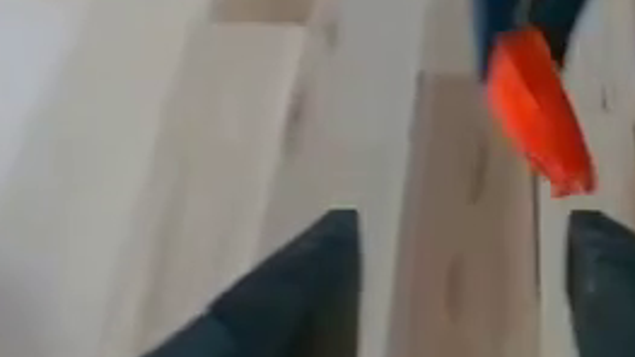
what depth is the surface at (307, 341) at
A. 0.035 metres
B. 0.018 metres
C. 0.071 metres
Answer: C.
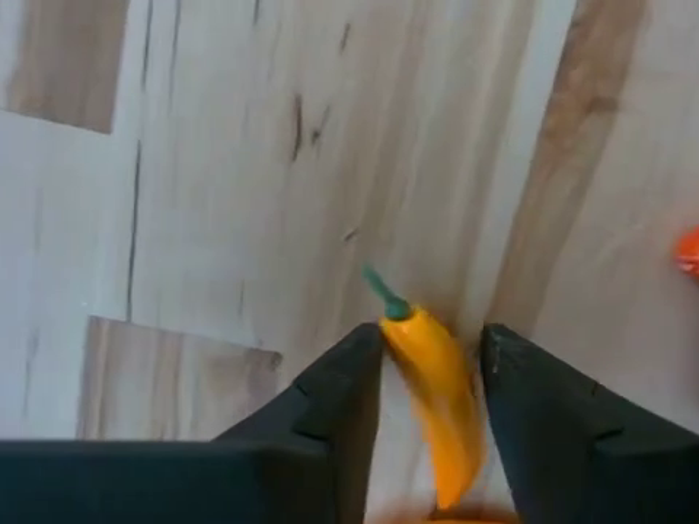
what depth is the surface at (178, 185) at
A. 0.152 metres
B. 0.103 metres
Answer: B.
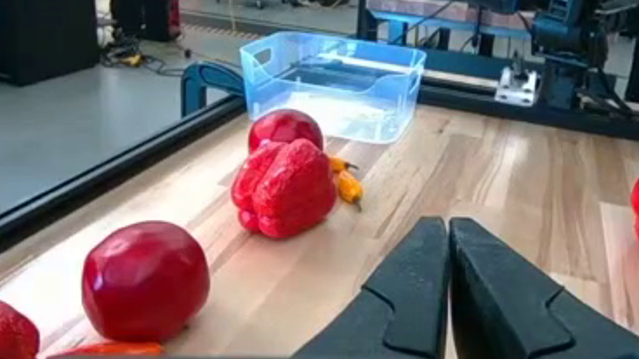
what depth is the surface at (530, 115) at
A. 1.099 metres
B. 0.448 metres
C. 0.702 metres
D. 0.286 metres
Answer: C.
